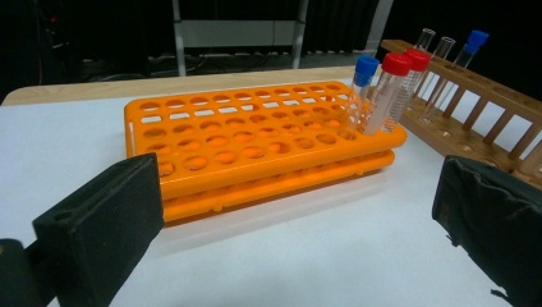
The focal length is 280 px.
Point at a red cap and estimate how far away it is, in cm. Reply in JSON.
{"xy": [398, 62], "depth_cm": 20.6}
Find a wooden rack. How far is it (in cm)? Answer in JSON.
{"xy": [450, 136], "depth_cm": 33.8}
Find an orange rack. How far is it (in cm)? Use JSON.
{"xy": [247, 143], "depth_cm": 22.4}
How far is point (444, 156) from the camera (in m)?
0.323
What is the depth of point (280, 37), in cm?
178.5
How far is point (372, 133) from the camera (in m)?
0.251
